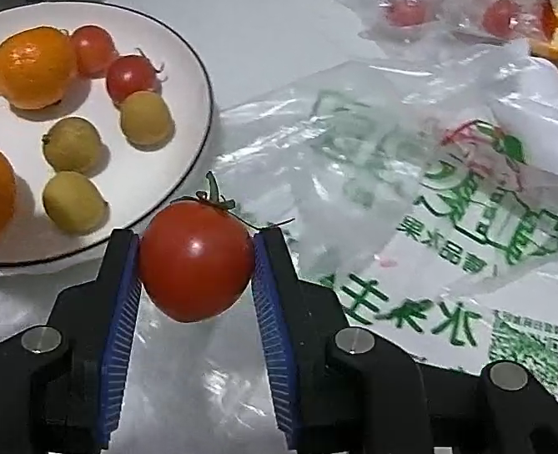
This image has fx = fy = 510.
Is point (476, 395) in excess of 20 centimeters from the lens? No
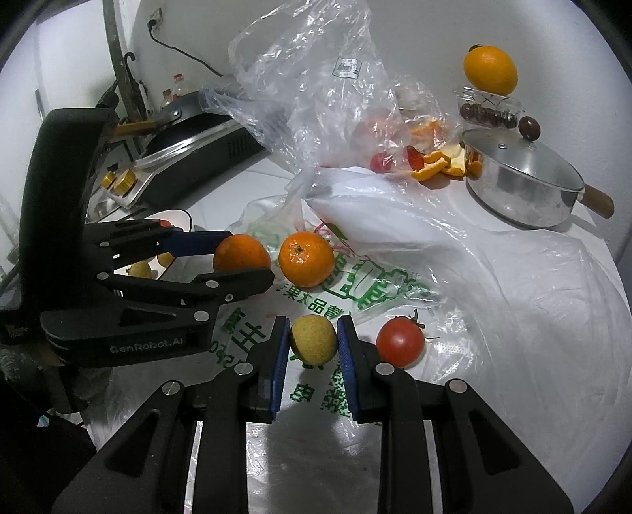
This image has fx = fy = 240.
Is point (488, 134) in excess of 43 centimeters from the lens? No
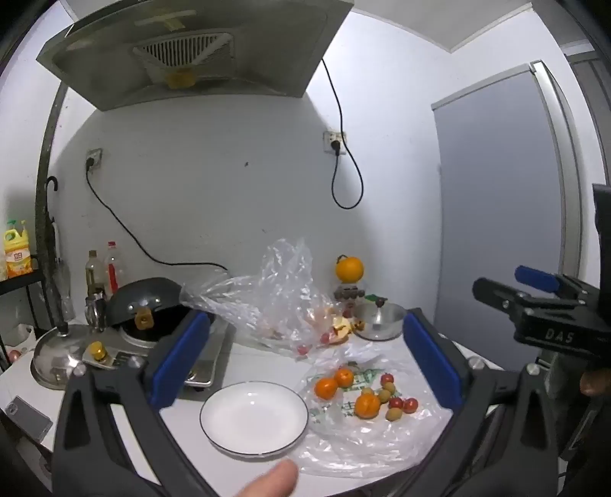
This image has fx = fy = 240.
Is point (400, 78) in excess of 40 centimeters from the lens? Yes
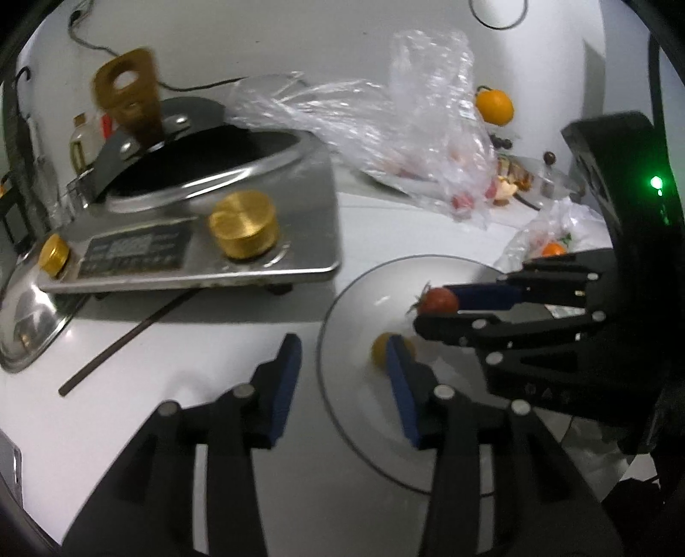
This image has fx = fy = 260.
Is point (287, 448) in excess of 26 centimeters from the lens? No
